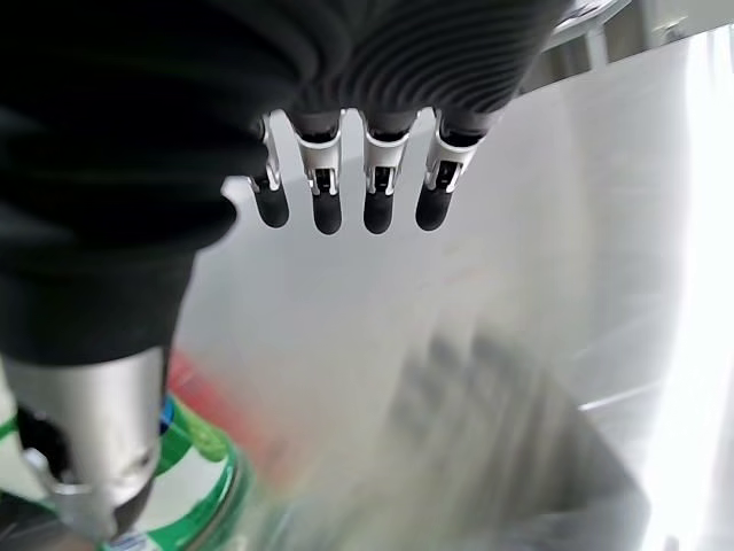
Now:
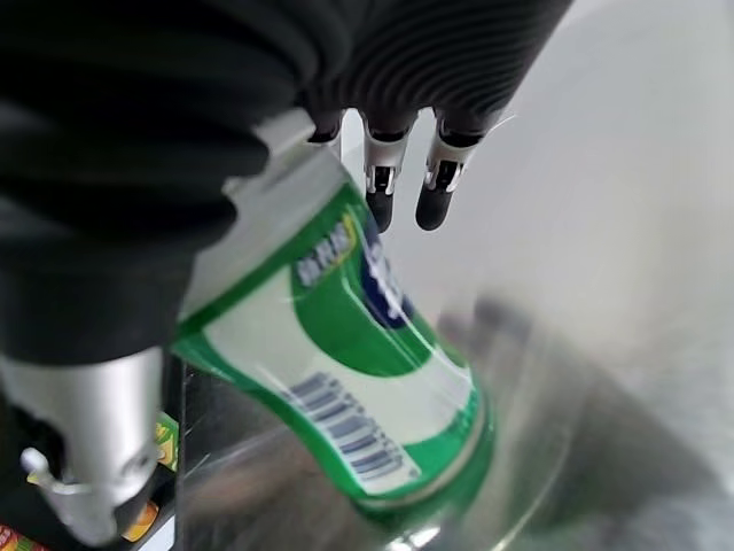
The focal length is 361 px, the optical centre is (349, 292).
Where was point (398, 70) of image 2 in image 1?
on the gripper
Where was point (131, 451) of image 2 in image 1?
on the gripper
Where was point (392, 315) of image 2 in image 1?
moved
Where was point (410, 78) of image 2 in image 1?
on the gripper
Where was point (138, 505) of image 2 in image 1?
on the gripper
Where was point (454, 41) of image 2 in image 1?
on the gripper
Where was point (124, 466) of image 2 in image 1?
on the gripper
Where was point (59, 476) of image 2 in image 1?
on the gripper
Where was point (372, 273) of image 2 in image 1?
moved
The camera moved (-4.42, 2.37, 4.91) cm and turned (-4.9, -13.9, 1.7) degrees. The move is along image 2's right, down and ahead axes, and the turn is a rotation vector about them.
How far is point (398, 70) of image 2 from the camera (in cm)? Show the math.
In image 1: it moves with the camera, so can't triangulate
Depth ≈ 7.0 cm
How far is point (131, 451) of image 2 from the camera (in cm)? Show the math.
In image 1: it moves with the camera, so can't triangulate
Depth ≈ 6.5 cm
